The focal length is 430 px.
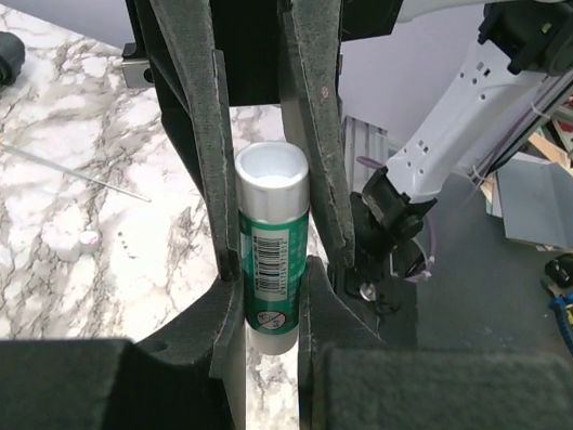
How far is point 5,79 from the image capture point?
1.940ft

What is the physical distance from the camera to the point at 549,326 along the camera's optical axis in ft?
2.218

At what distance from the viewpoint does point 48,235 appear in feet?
1.634

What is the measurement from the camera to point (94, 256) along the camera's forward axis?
0.501 meters

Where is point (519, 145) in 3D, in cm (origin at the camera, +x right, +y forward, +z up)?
(44.7, 79.8, 13.3)

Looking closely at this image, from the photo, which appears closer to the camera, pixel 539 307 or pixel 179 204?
pixel 179 204

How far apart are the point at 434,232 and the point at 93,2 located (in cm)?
71.3

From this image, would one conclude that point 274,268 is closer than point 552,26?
Yes

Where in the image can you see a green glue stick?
(273, 242)

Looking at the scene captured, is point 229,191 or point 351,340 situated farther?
point 229,191

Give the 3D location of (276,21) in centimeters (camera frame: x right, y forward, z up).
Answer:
(-0.3, 14.0, 6.4)

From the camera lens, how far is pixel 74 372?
33 mm

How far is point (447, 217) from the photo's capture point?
76.2cm

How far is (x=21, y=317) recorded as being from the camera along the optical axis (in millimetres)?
434

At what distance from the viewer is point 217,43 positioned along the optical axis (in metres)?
0.141

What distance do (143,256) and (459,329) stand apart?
17.77 inches

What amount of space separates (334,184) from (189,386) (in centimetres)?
6.4

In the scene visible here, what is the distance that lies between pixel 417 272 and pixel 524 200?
338mm
